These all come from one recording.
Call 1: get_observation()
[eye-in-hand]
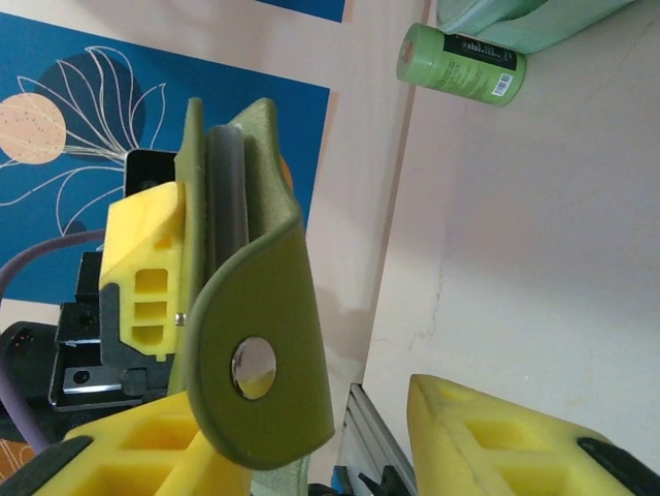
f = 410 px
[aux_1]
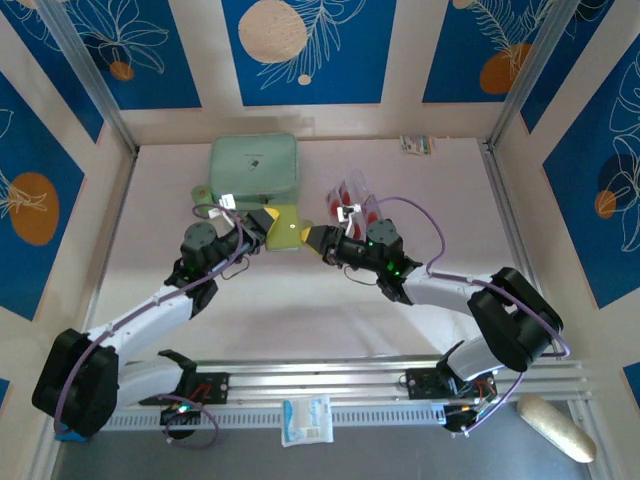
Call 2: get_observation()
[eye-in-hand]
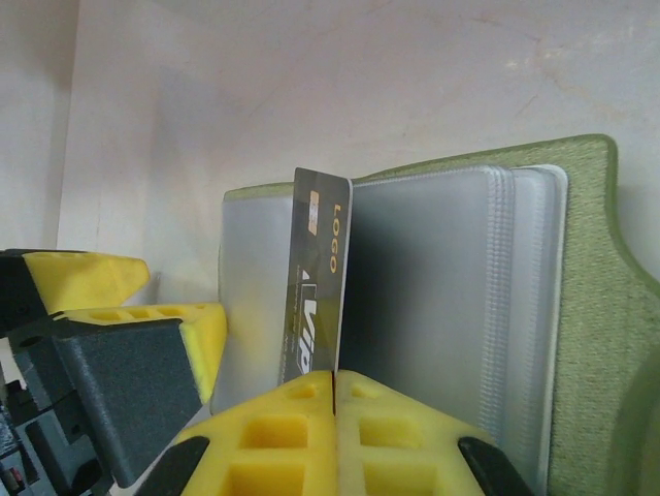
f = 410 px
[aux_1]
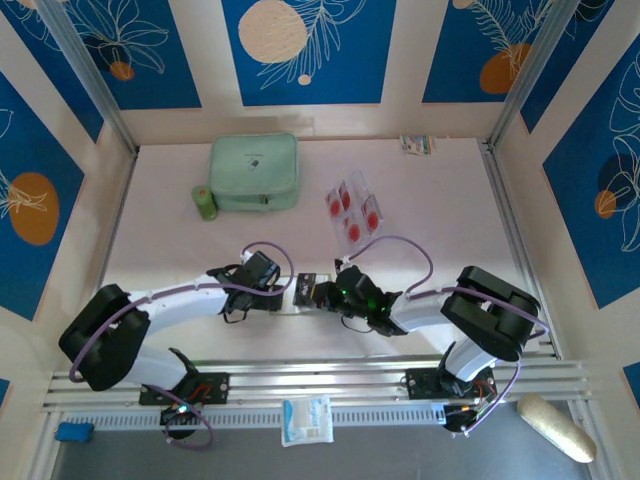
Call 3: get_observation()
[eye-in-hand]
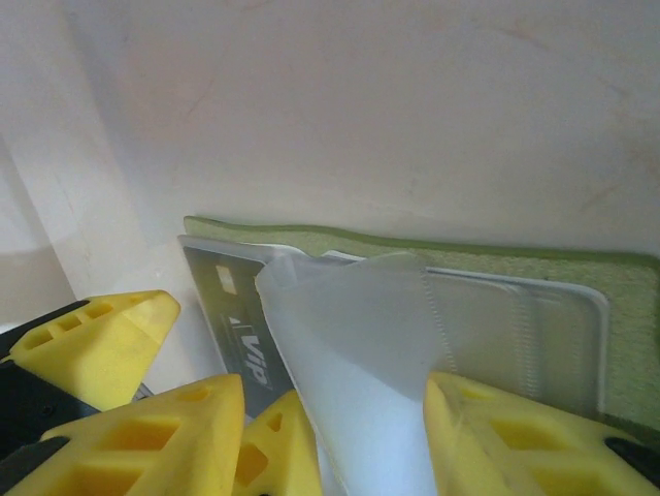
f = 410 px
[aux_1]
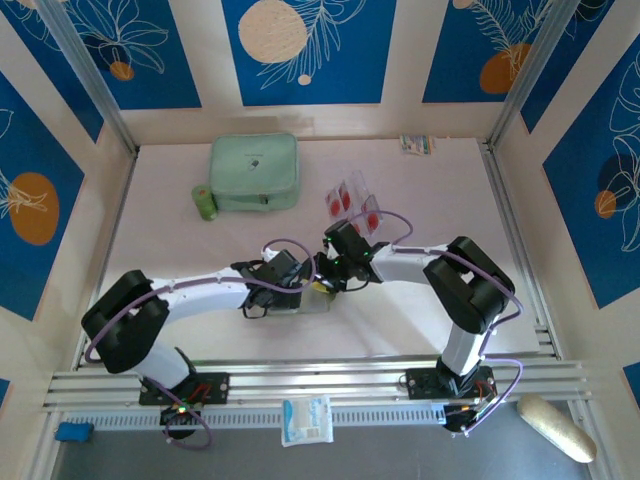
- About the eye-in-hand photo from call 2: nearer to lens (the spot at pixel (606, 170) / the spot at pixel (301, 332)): The spot at pixel (606, 170)
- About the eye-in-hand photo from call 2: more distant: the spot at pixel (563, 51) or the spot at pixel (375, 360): The spot at pixel (375, 360)
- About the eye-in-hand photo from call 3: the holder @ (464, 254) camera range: 83 mm
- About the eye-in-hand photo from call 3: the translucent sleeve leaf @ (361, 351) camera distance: 108 mm
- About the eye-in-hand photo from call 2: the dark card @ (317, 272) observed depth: 100 mm
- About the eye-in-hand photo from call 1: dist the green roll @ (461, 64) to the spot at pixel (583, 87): 101 mm
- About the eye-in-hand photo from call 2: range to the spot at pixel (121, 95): 350 mm
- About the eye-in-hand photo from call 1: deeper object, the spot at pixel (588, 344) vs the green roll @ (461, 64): The green roll @ (461, 64)
